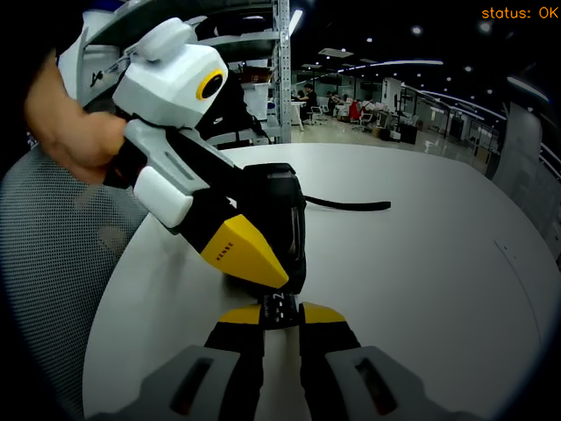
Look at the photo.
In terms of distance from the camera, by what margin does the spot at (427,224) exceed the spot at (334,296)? 6.9 cm
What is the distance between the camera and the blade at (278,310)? 11.5 cm
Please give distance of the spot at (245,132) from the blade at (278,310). 97.2 cm
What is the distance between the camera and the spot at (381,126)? 386.8 cm
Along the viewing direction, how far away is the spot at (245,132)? 91.0 cm
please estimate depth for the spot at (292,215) 11.2 cm
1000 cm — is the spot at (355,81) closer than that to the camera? Yes
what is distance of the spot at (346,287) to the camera 14.5 cm
